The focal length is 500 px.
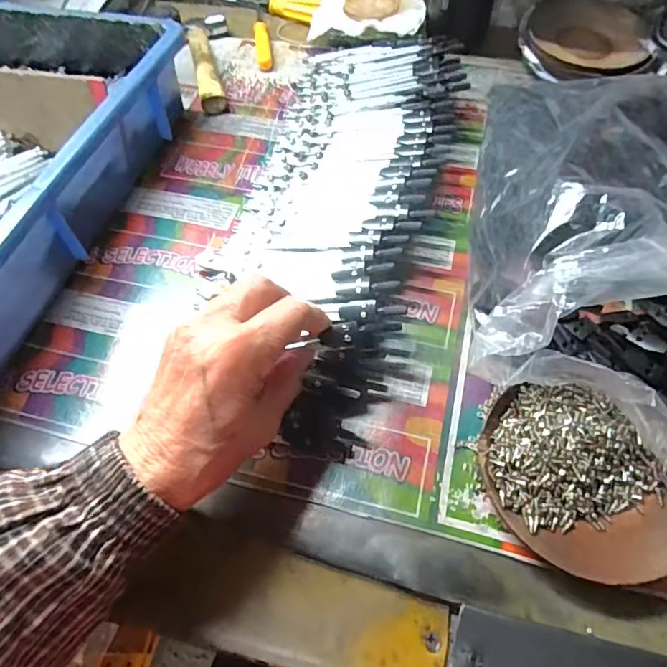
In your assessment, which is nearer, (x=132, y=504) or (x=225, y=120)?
(x=132, y=504)

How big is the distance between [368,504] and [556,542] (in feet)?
0.325

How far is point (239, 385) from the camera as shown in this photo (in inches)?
8.88

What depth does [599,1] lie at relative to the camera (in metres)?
0.516

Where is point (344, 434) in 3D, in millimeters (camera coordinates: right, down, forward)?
(7, 61, 306)

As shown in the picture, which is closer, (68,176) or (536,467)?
(536,467)

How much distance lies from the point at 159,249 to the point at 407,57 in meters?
0.283

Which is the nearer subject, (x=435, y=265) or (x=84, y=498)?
(x=84, y=498)

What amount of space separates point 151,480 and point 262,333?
0.080 meters

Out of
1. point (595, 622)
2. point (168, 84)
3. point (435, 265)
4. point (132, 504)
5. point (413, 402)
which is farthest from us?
point (168, 84)

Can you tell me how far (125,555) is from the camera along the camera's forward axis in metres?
0.214

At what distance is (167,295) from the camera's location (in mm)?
370

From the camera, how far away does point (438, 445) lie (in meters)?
0.303

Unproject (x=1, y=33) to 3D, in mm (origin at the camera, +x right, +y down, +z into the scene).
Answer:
(-308, -278, 468)

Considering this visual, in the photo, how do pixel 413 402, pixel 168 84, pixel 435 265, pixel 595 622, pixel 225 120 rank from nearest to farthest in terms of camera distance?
pixel 595 622 < pixel 413 402 < pixel 435 265 < pixel 168 84 < pixel 225 120

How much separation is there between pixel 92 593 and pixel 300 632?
0.102m

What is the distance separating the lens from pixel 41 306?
1.155 feet

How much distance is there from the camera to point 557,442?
0.278 meters

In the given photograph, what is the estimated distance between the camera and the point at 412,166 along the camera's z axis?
37.1 cm

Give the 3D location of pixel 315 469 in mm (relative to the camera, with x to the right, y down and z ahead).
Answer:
(-10, 80, 297)

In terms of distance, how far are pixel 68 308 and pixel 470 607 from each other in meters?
0.322

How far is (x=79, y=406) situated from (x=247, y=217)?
0.595 feet

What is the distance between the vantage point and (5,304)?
1.033 ft
